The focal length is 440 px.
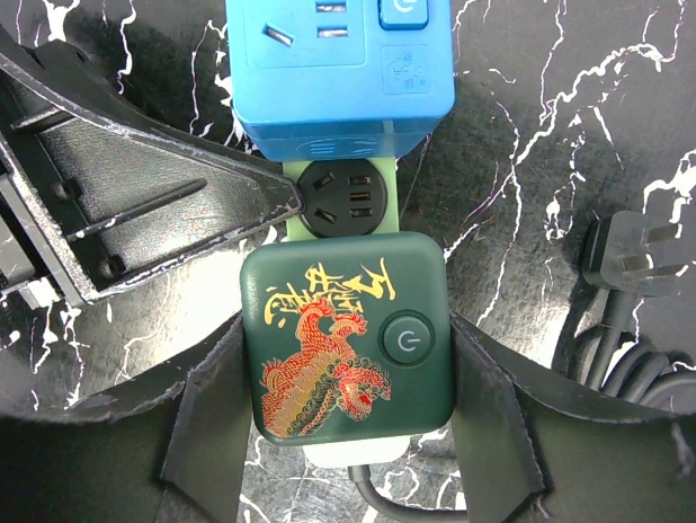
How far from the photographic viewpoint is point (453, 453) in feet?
0.771

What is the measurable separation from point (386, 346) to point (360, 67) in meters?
0.072

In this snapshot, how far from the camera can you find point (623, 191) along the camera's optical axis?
207 millimetres

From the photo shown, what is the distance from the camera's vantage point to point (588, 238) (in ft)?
0.695

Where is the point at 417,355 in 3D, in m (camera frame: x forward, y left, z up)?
(0.118, -0.019, -0.025)

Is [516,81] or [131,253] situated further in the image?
[516,81]

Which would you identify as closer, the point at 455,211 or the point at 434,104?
the point at 434,104

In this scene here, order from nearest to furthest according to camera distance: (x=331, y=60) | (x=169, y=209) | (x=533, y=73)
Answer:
1. (x=331, y=60)
2. (x=169, y=209)
3. (x=533, y=73)

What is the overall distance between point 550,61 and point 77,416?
224 mm

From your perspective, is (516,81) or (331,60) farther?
(516,81)

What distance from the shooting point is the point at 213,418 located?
0.098m

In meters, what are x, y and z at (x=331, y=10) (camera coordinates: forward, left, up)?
(0.109, 0.004, 0.062)

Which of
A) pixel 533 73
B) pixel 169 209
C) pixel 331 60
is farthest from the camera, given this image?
pixel 533 73

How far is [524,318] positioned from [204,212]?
160 millimetres

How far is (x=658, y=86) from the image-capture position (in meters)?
0.199

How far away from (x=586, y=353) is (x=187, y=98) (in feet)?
0.782

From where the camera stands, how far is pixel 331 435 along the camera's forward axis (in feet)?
0.396

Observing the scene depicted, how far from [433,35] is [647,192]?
0.157 meters

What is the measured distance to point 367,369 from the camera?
0.391 ft

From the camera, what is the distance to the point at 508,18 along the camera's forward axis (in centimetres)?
20.1

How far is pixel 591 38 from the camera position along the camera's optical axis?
199 millimetres

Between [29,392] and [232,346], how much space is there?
0.215m

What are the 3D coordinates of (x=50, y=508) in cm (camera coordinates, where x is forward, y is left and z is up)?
(5.2, 3.5, -2.9)
